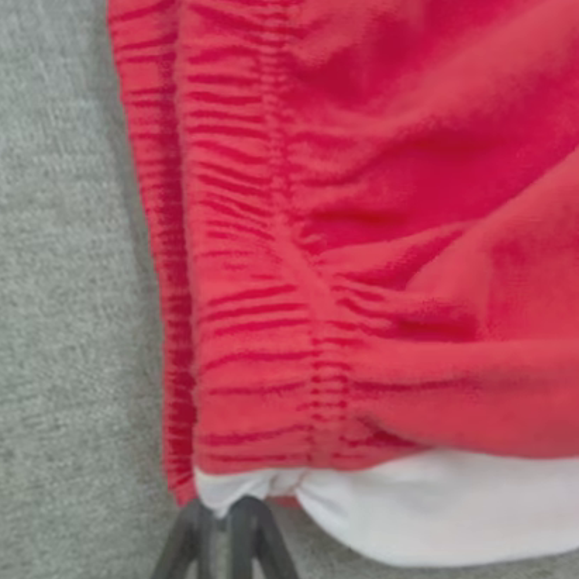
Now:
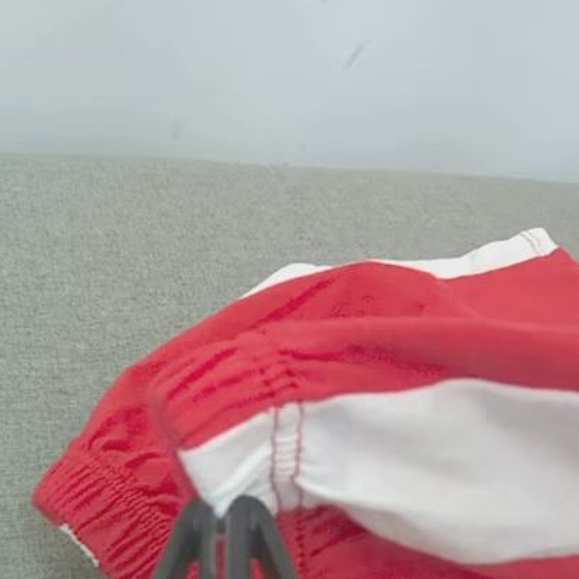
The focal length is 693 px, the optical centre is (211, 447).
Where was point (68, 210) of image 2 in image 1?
out of view
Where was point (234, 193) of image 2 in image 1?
out of view
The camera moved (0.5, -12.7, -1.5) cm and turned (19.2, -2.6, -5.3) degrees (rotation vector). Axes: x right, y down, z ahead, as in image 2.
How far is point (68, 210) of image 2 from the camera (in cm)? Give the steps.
Match in image 1: out of view, so can't triangulate
Depth by eye: about 28.8 cm
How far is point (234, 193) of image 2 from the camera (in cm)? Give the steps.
Match in image 1: out of view, so can't triangulate
Depth by eye: about 32.6 cm
